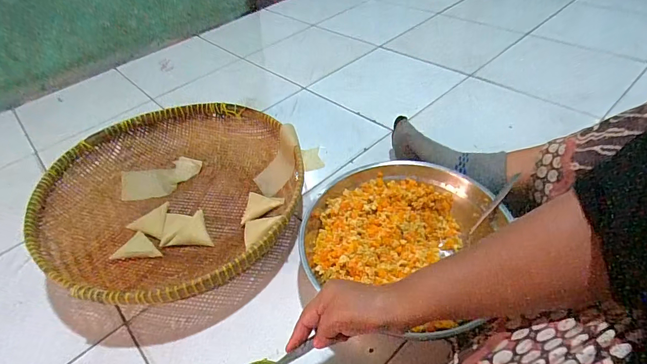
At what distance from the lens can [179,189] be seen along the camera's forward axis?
2.391ft

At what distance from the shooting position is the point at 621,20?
42.44 inches

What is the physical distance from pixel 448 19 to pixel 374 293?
1103 mm

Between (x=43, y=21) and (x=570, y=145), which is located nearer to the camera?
(x=570, y=145)

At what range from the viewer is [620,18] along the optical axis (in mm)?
1089

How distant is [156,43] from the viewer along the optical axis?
124.4 centimetres

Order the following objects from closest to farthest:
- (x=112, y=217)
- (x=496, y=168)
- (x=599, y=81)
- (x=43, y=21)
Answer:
(x=496, y=168)
(x=112, y=217)
(x=599, y=81)
(x=43, y=21)

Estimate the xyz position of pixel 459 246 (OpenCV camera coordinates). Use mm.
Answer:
(201, 95, 543)

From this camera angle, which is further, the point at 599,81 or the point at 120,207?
the point at 599,81

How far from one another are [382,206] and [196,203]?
36.1 cm

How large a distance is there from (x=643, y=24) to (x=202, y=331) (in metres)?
1.404

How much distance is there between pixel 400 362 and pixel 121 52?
1239 mm

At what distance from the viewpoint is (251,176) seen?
28.52 inches

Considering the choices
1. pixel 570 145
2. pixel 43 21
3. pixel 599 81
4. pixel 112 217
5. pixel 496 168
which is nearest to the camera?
pixel 570 145

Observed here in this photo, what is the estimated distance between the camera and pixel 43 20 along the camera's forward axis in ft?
3.329

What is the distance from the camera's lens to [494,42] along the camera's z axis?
1172mm

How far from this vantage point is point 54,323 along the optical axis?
54.2cm

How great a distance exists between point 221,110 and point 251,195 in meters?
0.213

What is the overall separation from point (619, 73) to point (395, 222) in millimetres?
771

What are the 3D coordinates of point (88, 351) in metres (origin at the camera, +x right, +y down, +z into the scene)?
(-0.326, 0.235, 0.508)

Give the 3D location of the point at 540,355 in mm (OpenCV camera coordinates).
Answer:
(175, 140, 296)

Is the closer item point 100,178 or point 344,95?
point 100,178

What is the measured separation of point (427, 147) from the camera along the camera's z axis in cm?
63.7
